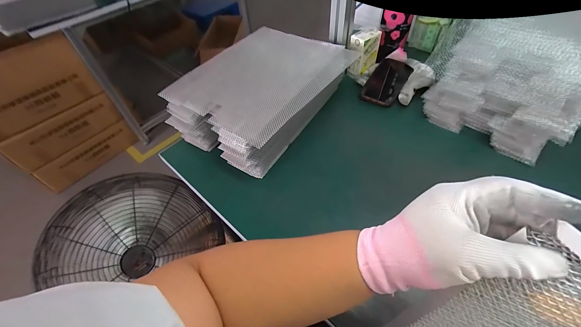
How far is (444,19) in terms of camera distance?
610 millimetres

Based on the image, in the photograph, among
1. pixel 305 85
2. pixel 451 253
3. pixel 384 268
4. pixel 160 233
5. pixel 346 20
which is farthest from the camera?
pixel 160 233

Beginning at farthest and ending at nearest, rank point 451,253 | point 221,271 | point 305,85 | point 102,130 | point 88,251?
point 102,130 → point 88,251 → point 305,85 → point 221,271 → point 451,253

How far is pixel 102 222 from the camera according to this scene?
70.9 centimetres

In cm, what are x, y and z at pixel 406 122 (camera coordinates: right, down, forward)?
(25.7, -9.0, 59.2)

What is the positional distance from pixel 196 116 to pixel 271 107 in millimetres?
150

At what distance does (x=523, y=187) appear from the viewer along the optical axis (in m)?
0.18

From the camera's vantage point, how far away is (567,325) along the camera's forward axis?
0.592ft

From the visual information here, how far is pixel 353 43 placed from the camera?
0.64 m

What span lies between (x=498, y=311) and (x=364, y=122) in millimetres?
438

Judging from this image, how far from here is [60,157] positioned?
130.5 centimetres

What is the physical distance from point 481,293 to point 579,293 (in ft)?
0.18

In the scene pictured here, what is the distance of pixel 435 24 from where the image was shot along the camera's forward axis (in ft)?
2.07

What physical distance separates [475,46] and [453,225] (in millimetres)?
414

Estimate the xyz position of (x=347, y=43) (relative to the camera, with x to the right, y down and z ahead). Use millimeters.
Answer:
(138, -290, 642)

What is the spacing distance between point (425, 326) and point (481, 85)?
17.41 inches

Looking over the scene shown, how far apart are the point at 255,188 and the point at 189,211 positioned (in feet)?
1.53

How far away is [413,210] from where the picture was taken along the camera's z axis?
0.725ft

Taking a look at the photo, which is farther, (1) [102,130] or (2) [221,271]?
(1) [102,130]

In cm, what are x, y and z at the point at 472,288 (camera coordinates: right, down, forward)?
(14.8, 10.2, 21.7)

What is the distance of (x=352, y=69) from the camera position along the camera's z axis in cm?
68.2

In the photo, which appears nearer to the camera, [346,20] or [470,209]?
[470,209]

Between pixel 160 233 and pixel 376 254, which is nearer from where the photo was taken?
pixel 376 254
